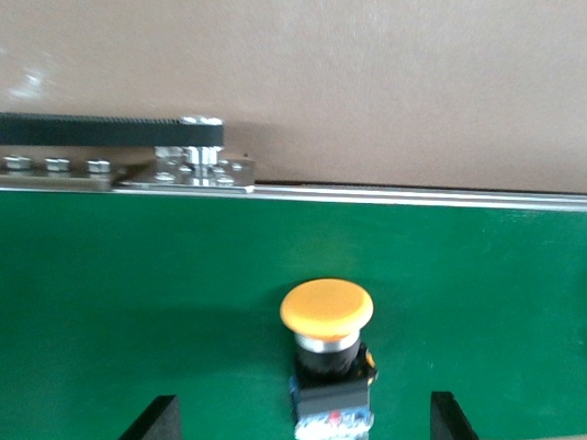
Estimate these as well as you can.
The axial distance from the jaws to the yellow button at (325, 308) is 19 mm.
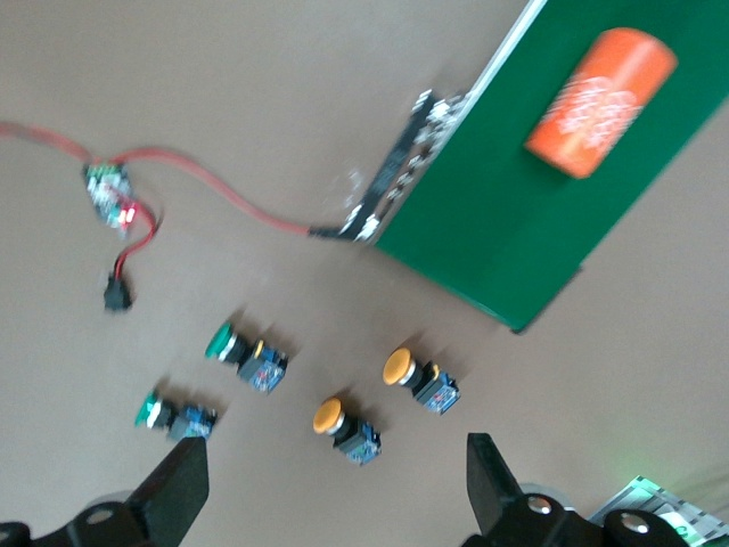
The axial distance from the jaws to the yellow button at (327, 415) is 301 mm.
